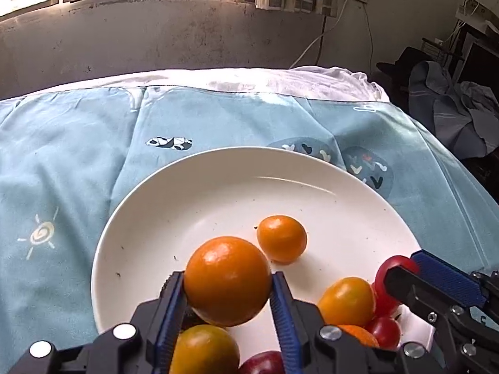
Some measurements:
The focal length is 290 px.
If the camera focused exactly on the orange at (227, 272), would the yellow-orange tomato at (348, 301) be blurred because it lies in front of the focus or behind the focus?
behind the focus

Sweeping your eyes across this photo in one direction, from which side, left or right, should you start so that the orange at (227, 272) is seen before the small red tomato at (387, 331)?
left

Which side of the orange at (227, 272), right or left as the camera sees it, would you poke so that it slides farther from the yellow-orange tomato at (348, 301)?
right

If the camera fired its flash, would the yellow-orange tomato at (348, 301) catch more of that light than the orange at (227, 272)?
no

